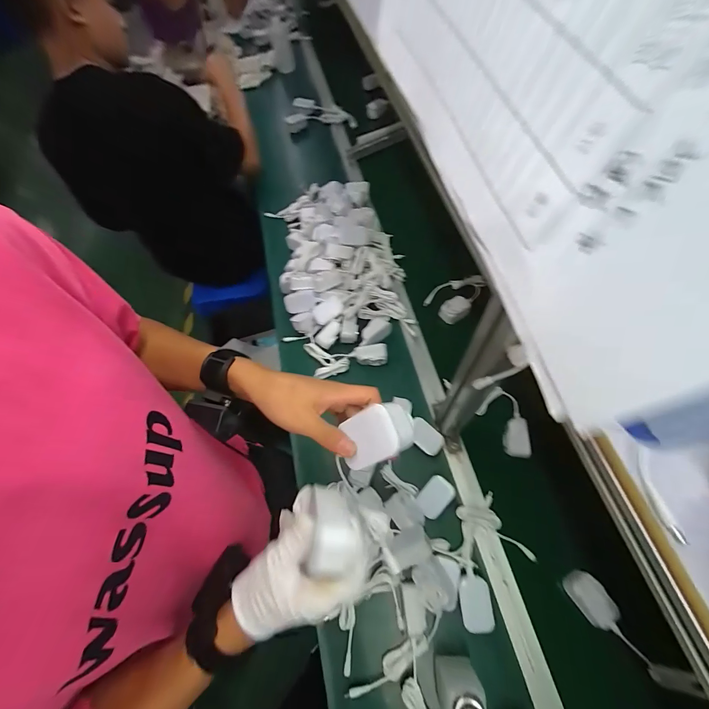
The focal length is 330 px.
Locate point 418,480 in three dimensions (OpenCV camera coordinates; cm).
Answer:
(12.1, 23.7, 62.2)

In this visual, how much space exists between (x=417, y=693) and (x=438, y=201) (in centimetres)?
115.0

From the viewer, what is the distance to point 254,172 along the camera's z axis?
104.8 cm

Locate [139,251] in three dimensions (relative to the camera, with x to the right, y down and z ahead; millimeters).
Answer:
(-737, -353, 1132)

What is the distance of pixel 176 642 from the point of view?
0.318 meters

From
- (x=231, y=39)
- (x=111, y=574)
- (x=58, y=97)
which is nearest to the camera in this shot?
(x=111, y=574)

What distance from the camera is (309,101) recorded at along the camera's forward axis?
1.171m

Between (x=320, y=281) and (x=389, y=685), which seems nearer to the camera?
(x=389, y=685)

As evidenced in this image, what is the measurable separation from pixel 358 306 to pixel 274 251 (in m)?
0.415

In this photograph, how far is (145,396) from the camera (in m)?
0.281

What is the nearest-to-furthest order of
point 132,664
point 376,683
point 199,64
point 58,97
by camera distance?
point 132,664, point 376,683, point 58,97, point 199,64

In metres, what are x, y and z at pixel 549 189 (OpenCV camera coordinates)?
(0.050, -0.043, 0.086)

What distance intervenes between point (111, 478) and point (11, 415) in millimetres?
69

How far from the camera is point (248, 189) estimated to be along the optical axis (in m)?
1.102

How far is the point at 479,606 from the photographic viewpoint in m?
0.508

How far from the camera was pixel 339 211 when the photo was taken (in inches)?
34.31

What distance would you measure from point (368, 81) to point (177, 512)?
149.6 centimetres

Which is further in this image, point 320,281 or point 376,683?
point 320,281

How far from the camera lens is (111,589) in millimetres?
234

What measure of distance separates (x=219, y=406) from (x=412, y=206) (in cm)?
99.6

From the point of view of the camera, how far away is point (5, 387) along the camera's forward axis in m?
0.182

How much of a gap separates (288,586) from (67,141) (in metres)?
1.387

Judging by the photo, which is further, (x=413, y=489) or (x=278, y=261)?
(x=278, y=261)
